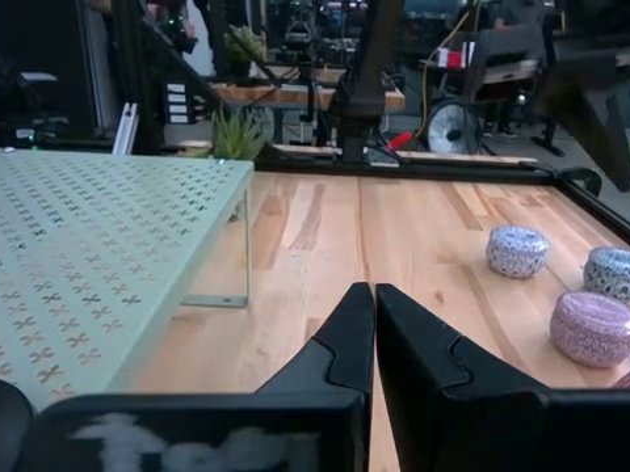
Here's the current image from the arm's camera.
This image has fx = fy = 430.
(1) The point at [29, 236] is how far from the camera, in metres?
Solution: 0.223 m
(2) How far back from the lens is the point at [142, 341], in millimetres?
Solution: 157 mm
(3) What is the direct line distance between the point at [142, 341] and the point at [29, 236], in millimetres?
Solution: 112 mm
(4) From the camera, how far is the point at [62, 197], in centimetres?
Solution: 27.1 cm
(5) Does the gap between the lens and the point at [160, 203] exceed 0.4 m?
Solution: nope
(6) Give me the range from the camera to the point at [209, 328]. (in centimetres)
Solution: 37.1 cm
